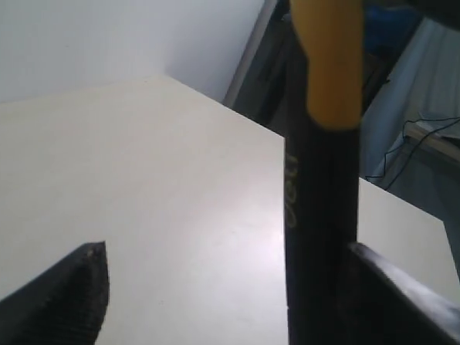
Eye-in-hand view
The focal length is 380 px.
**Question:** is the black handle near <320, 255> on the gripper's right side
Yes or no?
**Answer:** yes

